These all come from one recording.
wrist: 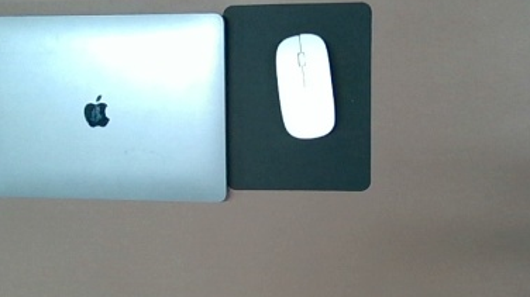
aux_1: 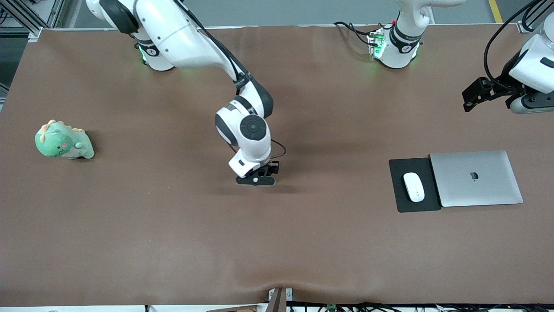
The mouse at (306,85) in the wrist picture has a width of 0.058 m.
